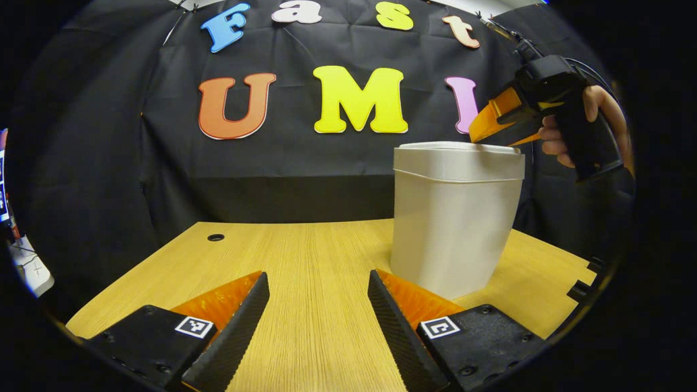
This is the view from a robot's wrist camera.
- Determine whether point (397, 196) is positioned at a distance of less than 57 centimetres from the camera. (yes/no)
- yes
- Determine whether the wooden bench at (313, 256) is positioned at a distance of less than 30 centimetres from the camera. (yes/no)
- no
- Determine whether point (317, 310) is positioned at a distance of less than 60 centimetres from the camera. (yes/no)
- yes
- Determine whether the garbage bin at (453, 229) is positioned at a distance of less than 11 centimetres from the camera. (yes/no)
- no
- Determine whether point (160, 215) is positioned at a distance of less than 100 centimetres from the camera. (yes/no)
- yes
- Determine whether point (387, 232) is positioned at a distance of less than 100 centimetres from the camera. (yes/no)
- yes
